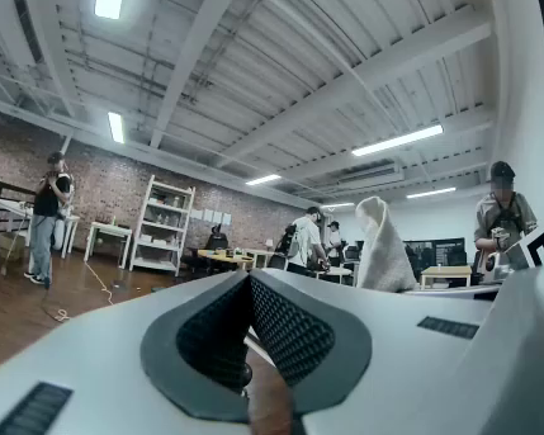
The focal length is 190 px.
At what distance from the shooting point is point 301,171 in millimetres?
4638

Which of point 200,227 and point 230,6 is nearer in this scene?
point 230,6

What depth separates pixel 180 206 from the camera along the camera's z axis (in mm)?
4331

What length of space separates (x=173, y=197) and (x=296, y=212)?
14.007 ft

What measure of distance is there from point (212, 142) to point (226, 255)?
2.512 meters

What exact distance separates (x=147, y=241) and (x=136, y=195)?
1149 mm

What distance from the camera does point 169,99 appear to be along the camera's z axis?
77.09 inches

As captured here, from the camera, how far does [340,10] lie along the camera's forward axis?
103.9 centimetres

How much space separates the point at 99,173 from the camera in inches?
125.87

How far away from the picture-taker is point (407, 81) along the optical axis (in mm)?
1715

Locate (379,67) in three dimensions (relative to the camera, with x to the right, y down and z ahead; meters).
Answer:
(1.129, -1.407, 1.420)

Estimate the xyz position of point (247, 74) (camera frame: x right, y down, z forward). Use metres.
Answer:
(-0.263, -1.721, 1.885)

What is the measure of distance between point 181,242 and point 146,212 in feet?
3.616

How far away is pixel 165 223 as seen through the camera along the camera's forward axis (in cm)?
384.6

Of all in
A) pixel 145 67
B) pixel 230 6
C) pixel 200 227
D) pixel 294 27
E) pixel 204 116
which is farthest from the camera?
pixel 200 227

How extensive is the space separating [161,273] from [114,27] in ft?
14.156

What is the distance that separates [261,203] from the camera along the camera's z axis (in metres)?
6.074

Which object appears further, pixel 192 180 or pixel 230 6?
pixel 192 180

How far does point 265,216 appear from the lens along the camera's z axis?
6.138 metres

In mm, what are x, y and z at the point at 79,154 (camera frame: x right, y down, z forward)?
(-4251, -1179, 2857)

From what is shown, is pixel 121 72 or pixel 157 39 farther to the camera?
pixel 121 72

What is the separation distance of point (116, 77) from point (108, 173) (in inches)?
91.28

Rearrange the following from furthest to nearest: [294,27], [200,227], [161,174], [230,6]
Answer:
1. [200,227]
2. [161,174]
3. [294,27]
4. [230,6]
